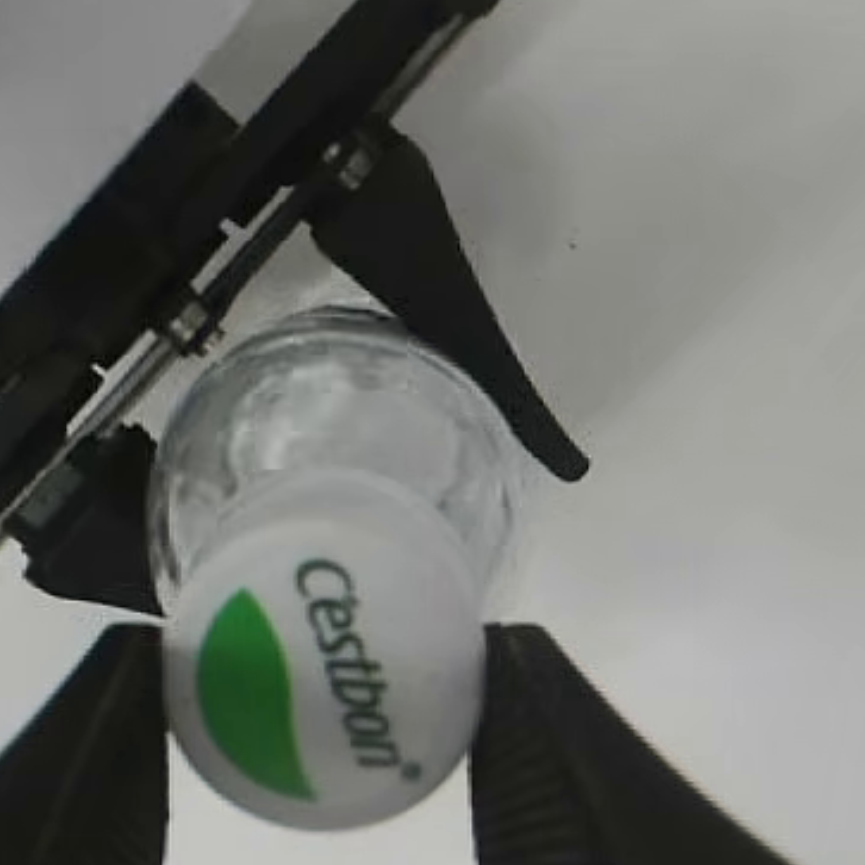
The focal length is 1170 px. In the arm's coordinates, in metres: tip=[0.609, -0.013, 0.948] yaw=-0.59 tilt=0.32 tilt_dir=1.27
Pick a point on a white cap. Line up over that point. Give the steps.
White cap: at (322, 644)
Spot straight below the gripper: (326, 711)
Offset right in the picture ≈ 0.002 m
Offset up in the picture ≈ 0.012 m
Picture right, in the arm's axes = (cos(yaw), sin(yaw)) = (cos(-0.59), sin(-0.59)) = (0.831, -0.556)
Picture up, in the arm's axes = (-sin(yaw), cos(yaw)) = (0.556, 0.831)
Move = offset right · picture right + offset up · picture up = 0.002 · (0.831, -0.556) + 0.012 · (0.556, 0.831) = (0.008, 0.009) m
Target = tip + move = (0.609, -0.013) + (0.008, 0.009) = (0.617, -0.004) m
Distance to move = √(0.008² + 0.009²) = 0.012 m
Already lined up (within 0.02 m)? 0.012 < 0.02, so yes
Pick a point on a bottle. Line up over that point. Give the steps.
Bottle: at (339, 477)
Spot straight below the gripper: (326, 711)
Offset right in the picture ≈ 0.001 m
Offset up in the picture ≈ 0.025 m
Picture right, in the arm's axes = (cos(yaw), sin(yaw)) = (cos(-0.59), sin(-0.59)) = (0.831, -0.556)
Picture up, in the arm's axes = (-sin(yaw), cos(yaw)) = (0.556, 0.831)
Move = offset right · picture right + offset up · picture up = 0.001 · (0.831, -0.556) + 0.025 · (0.556, 0.831) = (0.015, 0.020) m
Target = tip + move = (0.609, -0.013) + (0.015, 0.020) = (0.624, 0.007) m
Distance to move = √(0.015² + 0.020²) = 0.025 m
Already lined up (within 0.02 m)? 0.025 ≥ 0.02, so no
